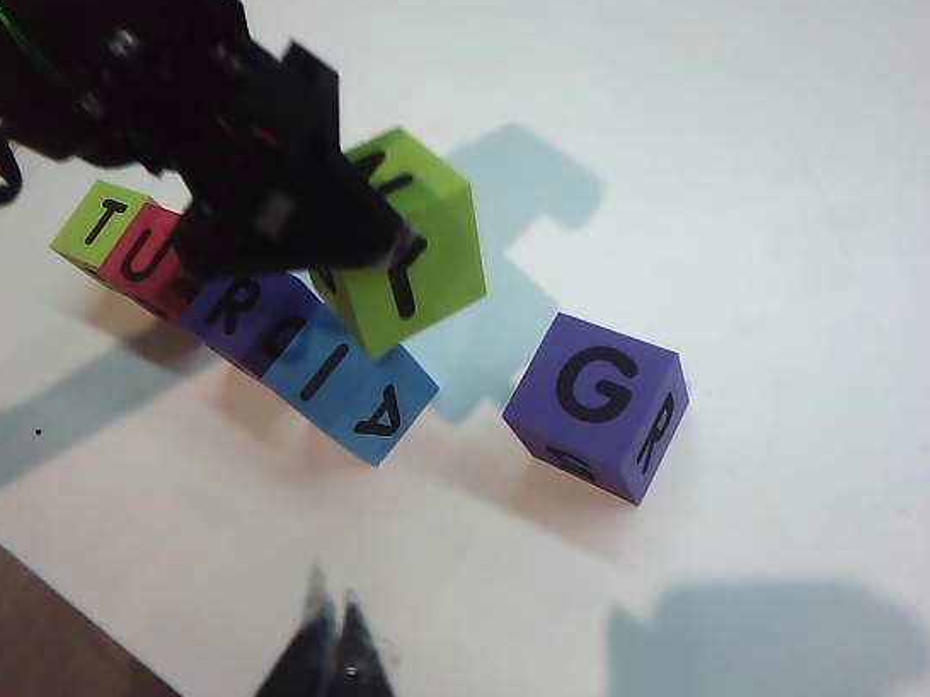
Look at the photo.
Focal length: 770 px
Query: To start with the rightmost of the two items in the image, which should the arm pick up, the blue block located at (x=358, y=399) or the purple block located at (x=600, y=399)?
Result: the purple block
Query: Does moving the blue block located at (x=358, y=399) rightward, as the camera sees it, eat into the gap between it and the purple block located at (x=600, y=399)?
Result: yes
